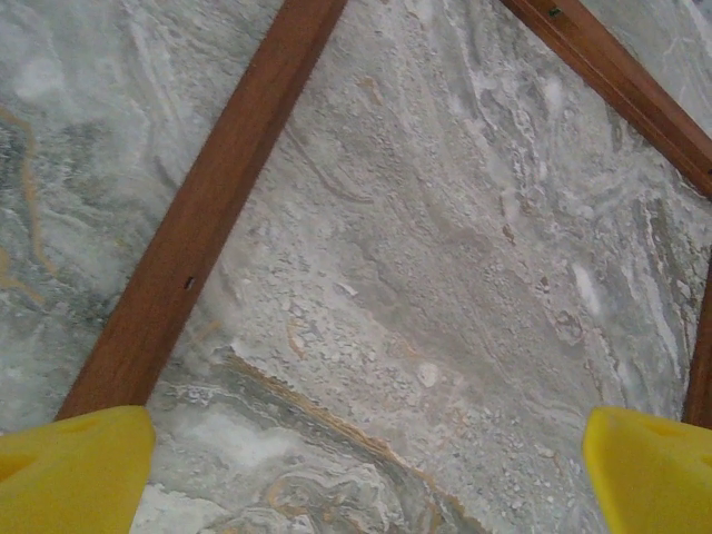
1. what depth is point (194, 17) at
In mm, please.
Roughly 158mm
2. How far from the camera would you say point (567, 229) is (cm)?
Roughly 23.9cm
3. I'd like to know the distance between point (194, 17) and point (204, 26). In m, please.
Roughly 0.004m
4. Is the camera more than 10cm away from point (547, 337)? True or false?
True
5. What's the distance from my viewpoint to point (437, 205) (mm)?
Roughly 201mm
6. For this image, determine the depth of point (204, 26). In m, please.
Roughly 0.160m
